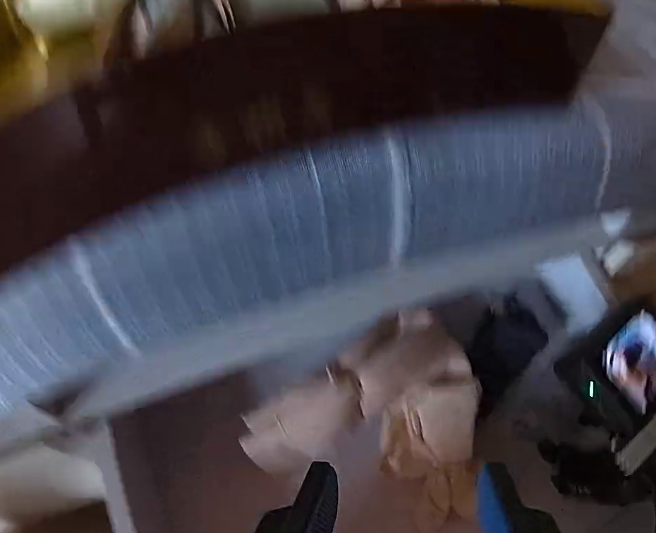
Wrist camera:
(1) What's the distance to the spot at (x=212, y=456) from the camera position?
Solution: ~34.9 cm.
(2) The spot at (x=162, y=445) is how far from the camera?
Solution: ~35.5 cm.
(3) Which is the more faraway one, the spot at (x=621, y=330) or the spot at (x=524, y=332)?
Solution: The spot at (x=524, y=332).
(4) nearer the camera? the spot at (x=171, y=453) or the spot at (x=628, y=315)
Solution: The spot at (x=628, y=315).
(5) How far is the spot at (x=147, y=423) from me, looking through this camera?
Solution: ~36.5 cm.
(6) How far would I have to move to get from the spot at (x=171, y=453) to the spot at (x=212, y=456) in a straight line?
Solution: ~4.1 cm.
